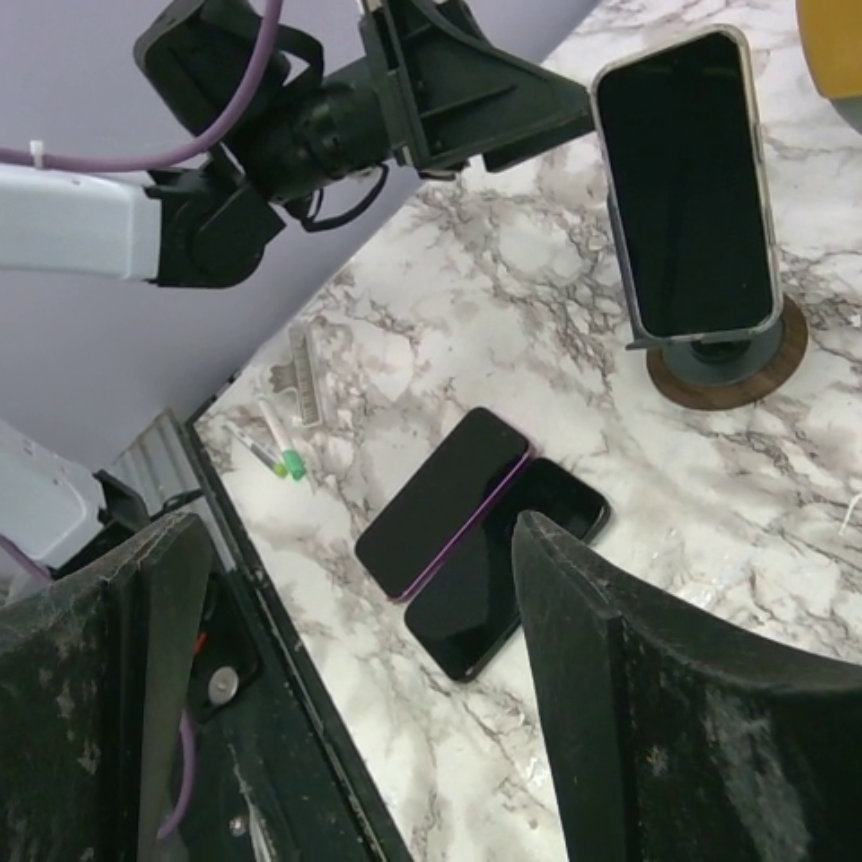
how far do the fingers have to go forward to get to the phone at (473, 466)
A: 38.3 centimetres
B: 22.5 centimetres
B
Identify whether the phone at (473, 466) is left or right of the gripper in the image.
A: right
B: left
A
How far must I push the gripper forward so the fingertips line up with the small stand at (724, 376)?
A: 21.8 centimetres
B: 53.1 centimetres
C: 34.0 centimetres
A
Along the direction of approach, how far does the brown disc lie ahead of the tips?
A: 8.3 centimetres
B: 21.8 centimetres
C: 13.5 centimetres
D: 35.4 centimetres
B
